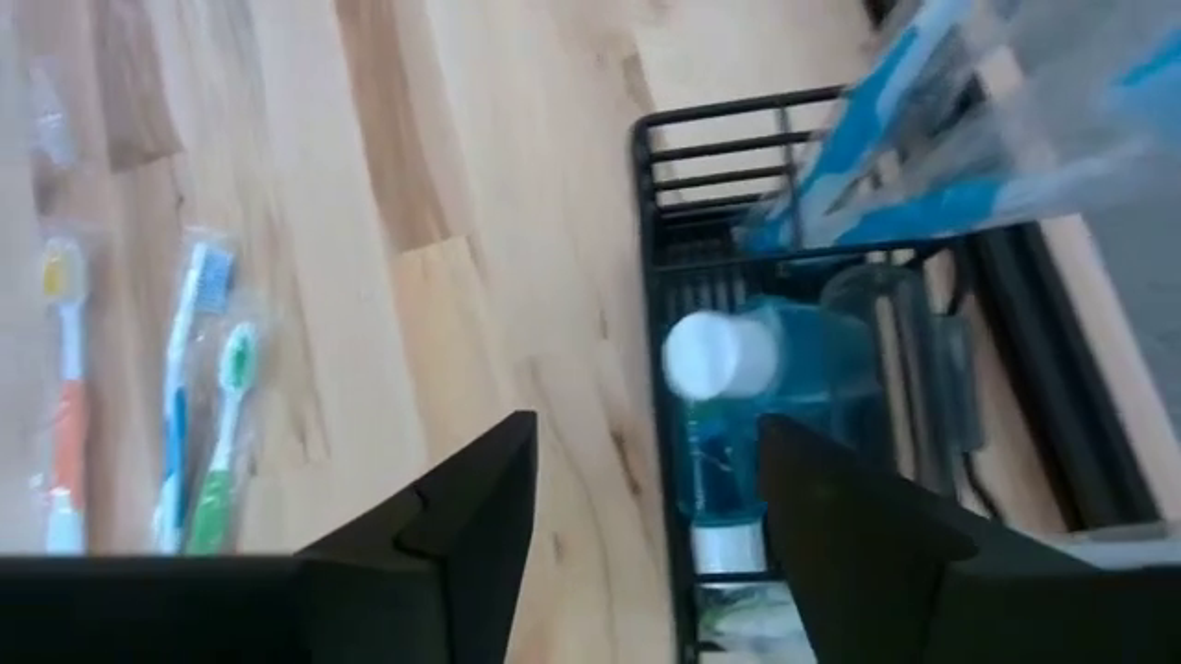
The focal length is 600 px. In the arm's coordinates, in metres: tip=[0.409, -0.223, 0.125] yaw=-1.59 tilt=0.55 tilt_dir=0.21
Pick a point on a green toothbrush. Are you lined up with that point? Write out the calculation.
Green toothbrush: pixel (240, 353)
Spot straight below the gripper: (662, 436)
Offset right in the image ~ -0.182 m
Offset up in the image ~ 0.035 m
Image right, in the arm's axes = (cos(yaw), sin(yaw)) = (cos(-1.59), sin(-1.59)) = (-0.019, -1.000)
Image up, in the arm's axes = (-sin(yaw), cos(yaw)) = (1.000, -0.019)
Move = offset right * image right + offset up * image up = -0.182 * (-0.019, -1.000) + 0.035 * (1.000, -0.019) = (0.038, 0.181) m
Target = tip + move = (0.409, -0.223) + (0.038, 0.181) = (0.447, -0.042) m
Distance to move = sqrt(0.038**2 + 0.181**2) = 0.185 m
Lined up (within 0.02 m)? 0.185 >= 0.02, so no
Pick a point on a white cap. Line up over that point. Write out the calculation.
White cap: pixel (724, 351)
Spot straight below the gripper: (662, 436)
Offset right in the image ~ 0.018 m
Offset up in the image ~ 0.021 m
Image right, in the arm's axes = (cos(yaw), sin(yaw)) = (cos(-1.59), sin(-1.59)) = (-0.019, -1.000)
Image up, in the arm's axes = (-sin(yaw), cos(yaw)) = (1.000, -0.019)
Move = offset right * image right + offset up * image up = 0.018 * (-0.019, -1.000) + 0.021 * (1.000, -0.019) = (0.021, -0.018) m
Target = tip + move = (0.409, -0.223) + (0.021, -0.018) = (0.430, -0.241) m
Distance to move = sqrt(0.021**2 + (-0.018)**2) = 0.028 m
Lined up already (within 0.02 m)? 0.028 >= 0.02, so no
